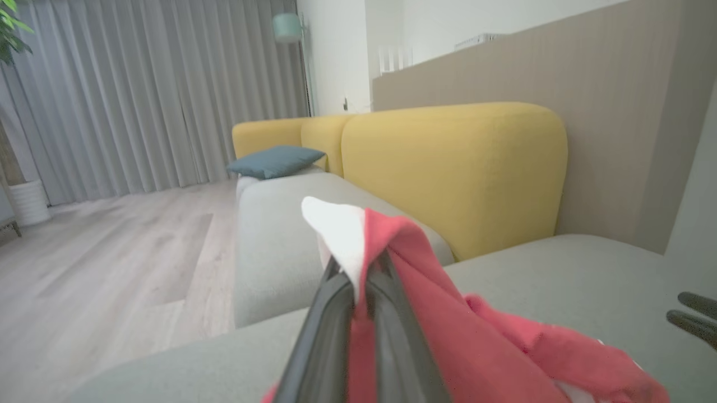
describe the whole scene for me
It's a living room seen from low over a sofa with light grey seats and rounded yellow backrests. Grey curtains hang at the back next to a floor lamp, and there's a potted plant at the left on a pale wood floor. In the foreground, gripper fingers are at a red and white cloth.

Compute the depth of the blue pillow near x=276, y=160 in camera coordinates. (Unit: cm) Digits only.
168

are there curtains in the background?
Yes, there are.

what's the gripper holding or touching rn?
It's gripping a red and white piece of cloth.

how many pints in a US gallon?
8 pints

